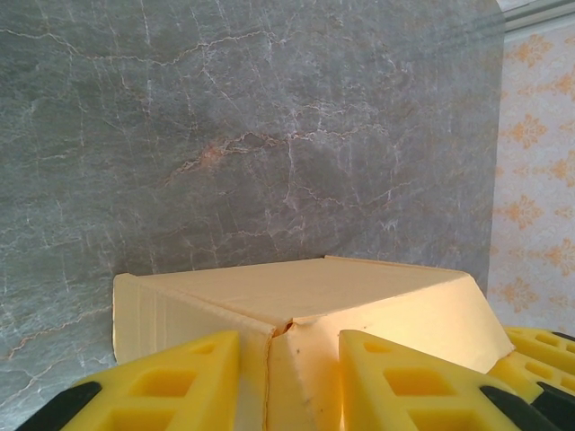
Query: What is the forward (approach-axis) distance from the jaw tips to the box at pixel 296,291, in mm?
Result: 37 mm
